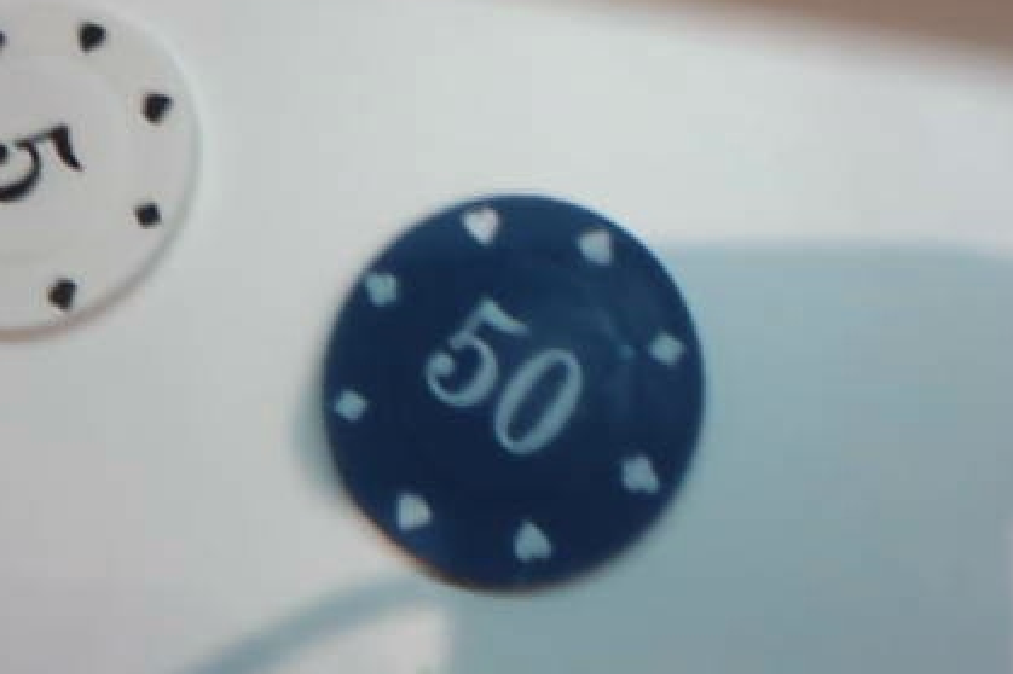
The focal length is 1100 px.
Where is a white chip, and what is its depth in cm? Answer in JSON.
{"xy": [39, 148], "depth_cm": 12.5}
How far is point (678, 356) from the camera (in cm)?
10.8
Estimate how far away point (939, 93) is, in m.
0.111
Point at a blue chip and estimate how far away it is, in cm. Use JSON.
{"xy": [511, 397], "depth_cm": 11.0}
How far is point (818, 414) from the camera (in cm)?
10.7
